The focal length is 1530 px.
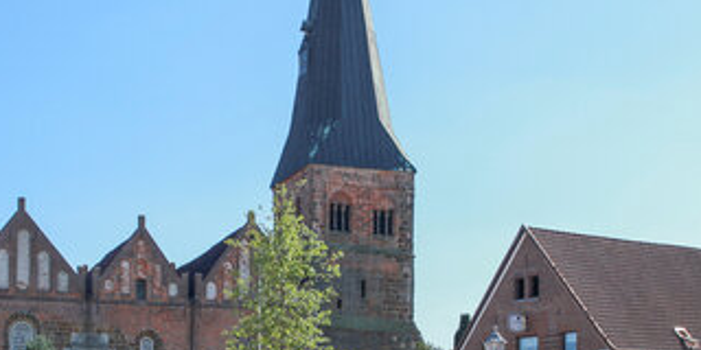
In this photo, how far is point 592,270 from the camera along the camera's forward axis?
51.4 meters

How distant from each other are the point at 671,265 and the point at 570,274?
4.94m

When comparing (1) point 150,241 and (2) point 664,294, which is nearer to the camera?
(2) point 664,294

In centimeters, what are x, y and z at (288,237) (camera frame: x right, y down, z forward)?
(-215, 215, 5260)

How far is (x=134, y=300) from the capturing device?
70.3m

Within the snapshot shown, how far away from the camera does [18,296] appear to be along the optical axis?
68.2 meters

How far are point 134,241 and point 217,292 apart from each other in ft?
14.8

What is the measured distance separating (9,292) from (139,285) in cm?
597

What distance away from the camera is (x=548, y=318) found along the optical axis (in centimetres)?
5108

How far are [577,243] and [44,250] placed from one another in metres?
27.1

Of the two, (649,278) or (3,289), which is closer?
(649,278)

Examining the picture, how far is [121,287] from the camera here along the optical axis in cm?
7024

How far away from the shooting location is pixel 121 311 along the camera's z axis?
70.1 meters

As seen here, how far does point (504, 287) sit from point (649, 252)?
523cm

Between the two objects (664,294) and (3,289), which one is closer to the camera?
(664,294)

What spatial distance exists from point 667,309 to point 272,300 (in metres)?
13.3

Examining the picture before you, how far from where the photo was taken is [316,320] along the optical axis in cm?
5335

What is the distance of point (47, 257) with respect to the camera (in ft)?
226

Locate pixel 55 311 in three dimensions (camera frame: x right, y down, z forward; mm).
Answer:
(-13288, 6174, 68918)

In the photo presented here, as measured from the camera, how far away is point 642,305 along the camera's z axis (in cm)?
5038

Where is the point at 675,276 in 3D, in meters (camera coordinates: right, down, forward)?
(11.25, 3.52, 52.97)
